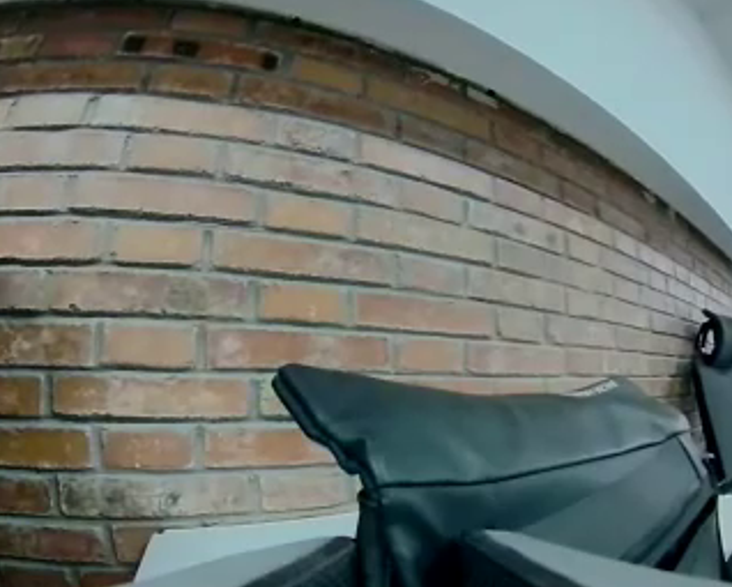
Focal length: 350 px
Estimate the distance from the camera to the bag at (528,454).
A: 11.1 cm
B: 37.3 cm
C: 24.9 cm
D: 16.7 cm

A: 11.1 cm

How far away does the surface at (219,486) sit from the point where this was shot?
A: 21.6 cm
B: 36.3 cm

B: 36.3 cm

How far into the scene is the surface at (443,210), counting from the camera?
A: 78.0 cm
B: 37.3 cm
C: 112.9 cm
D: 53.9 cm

D: 53.9 cm

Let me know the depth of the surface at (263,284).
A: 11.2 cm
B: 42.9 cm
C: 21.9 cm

B: 42.9 cm

